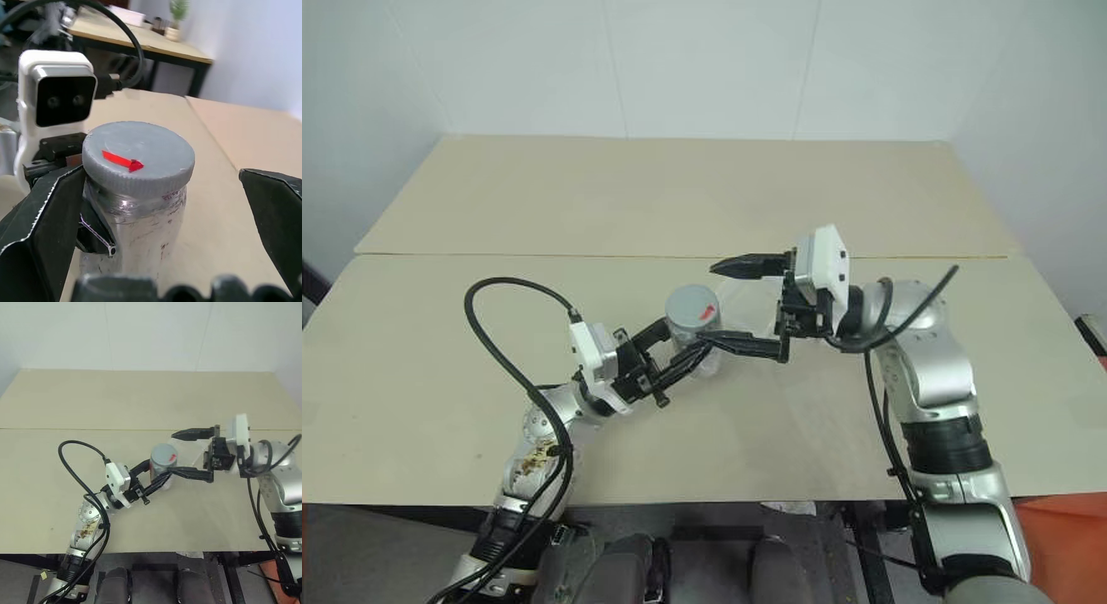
(1) nearer the camera? the surface at (197, 133) or the lid near (137, 157)
A: the surface at (197, 133) B: the lid near (137, 157)
Solution: B
(2) Out of the surface at (1, 172) and the surface at (142, 185), which is closer in?
A: the surface at (142, 185) B: the surface at (1, 172)
Solution: A
(3) Not the pixel distance, the real one: how far is the lid near (137, 157) from the surface at (197, 133)?
A: 12 inches B: 19 inches
Solution: B
(4) Need to know the nearer one: the surface at (173, 224) or the surface at (282, 176).
A: the surface at (173, 224) B: the surface at (282, 176)
Solution: B
(5) In this picture, how far from the camera is the surface at (93, 207)?
A: 4 inches B: 2 inches C: 3 inches
Solution: A
(6) Say the depth of the surface at (21, 63).
A: 12 inches B: 6 inches
Solution: B
